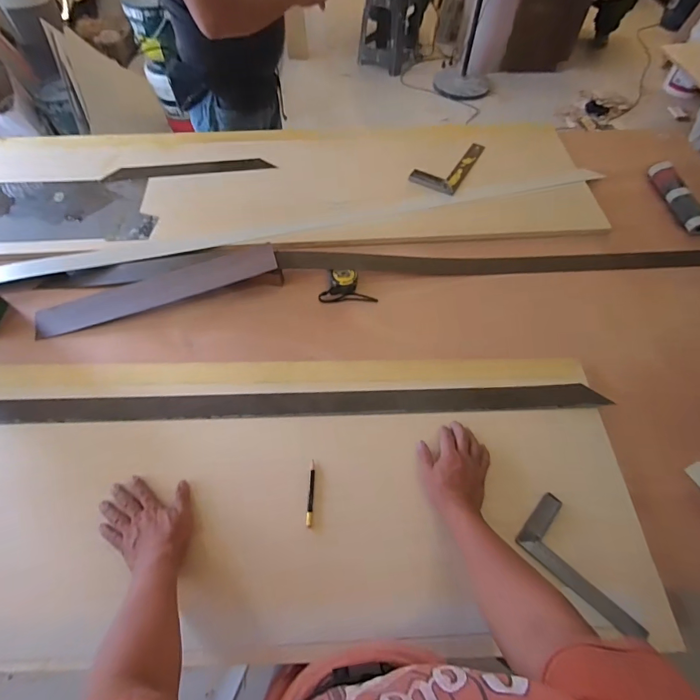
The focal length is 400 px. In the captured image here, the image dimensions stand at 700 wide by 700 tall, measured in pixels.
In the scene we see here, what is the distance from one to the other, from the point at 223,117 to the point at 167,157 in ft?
0.92

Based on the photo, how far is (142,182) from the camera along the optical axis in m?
1.06

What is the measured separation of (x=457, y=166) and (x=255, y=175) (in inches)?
21.64

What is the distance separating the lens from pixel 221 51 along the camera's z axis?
114.8 cm

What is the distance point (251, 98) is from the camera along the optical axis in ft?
4.32

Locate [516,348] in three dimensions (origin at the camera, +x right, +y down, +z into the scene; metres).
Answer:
(0.346, -0.004, 0.830)

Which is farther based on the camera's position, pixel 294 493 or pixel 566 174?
pixel 566 174

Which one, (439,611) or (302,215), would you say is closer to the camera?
(439,611)

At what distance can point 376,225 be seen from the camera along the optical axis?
1059 millimetres

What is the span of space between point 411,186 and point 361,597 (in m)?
0.94

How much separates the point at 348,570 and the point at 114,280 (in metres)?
0.76

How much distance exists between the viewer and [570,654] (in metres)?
0.33

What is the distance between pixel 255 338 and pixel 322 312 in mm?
154

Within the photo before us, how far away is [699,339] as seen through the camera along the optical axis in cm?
91.0

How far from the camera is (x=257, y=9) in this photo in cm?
101.4

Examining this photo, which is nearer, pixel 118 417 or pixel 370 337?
pixel 118 417

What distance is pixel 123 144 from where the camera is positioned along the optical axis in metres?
1.15

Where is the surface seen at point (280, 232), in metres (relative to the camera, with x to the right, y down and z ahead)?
(-0.183, -0.309, 1.054)

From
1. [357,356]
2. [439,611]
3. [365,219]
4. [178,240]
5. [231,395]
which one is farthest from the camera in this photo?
[365,219]

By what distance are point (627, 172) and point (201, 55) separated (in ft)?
4.11

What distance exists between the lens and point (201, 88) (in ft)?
4.01

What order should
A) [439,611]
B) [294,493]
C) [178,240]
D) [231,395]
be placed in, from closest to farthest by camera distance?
[439,611] < [294,493] < [231,395] < [178,240]

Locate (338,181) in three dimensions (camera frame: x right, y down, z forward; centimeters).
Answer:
(-3.2, -45.8, 108.8)
